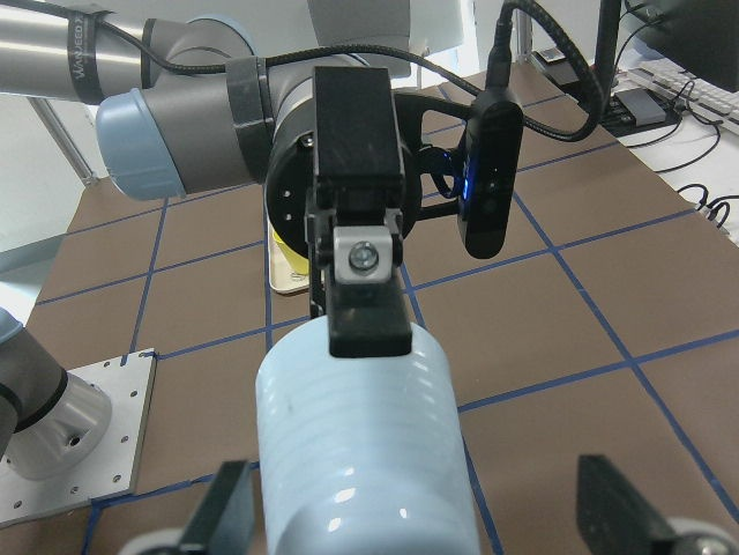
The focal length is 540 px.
How far from the camera would you say the cup at pixel (359,464) is in centimetres? -> about 15.9 cm
Which object, the surface at (72,249) or the surface at (152,347), has more distance to the camera? -> the surface at (72,249)
depth of the surface at (482,176)
Use centimetres. -> about 31.7 cm
quick check: the surface at (178,502) or the surface at (8,54) closer to cam? -> the surface at (8,54)
The surface at (203,157) — depth in centimetres? -> about 34.1 cm
What's the camera's distance to the surface at (126,471) in centimetres? -> about 71.3 cm
